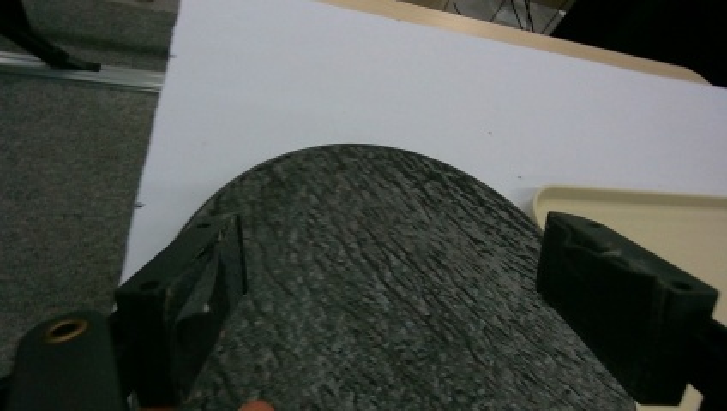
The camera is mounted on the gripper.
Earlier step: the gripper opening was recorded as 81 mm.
Depth order question: does the plate located at column 386, row 283 come after pixel column 18, row 314 going away from the camera? True or false?
False.

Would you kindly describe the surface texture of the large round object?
Rough and slate-like, with streaky ridges

Is pixel column 107, row 230 located more distant from the camera compared to pixel column 19, row 310? True or false?
True.

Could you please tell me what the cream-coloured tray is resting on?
The white table surface

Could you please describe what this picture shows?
A gripper's two black jaws are held over a large dark round board on a white table, with a cream tray to the right and grey carpet to the left.

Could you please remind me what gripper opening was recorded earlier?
The recorded gripper opening was 81 mm.

From the camera, how far is pixel column 218, row 136 in cm?
22.4 cm.

